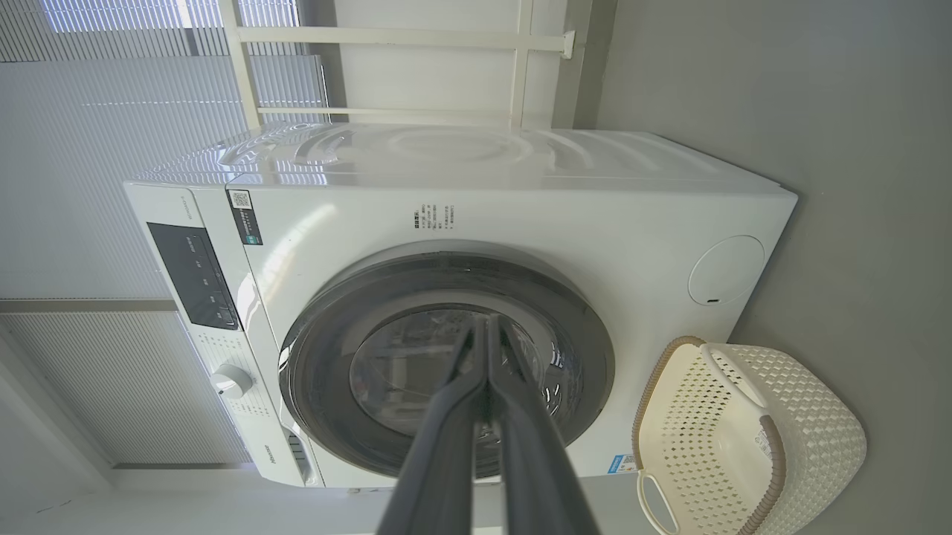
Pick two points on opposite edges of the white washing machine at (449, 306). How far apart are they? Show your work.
True size ≈ 75.3 cm
Edges: (178, 303), (742, 310)
Size in the image = √((742 − 178)² + (310 − 303)²) = 564 px
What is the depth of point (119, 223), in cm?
114.2
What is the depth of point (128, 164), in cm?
105.9
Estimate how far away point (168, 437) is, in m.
1.63
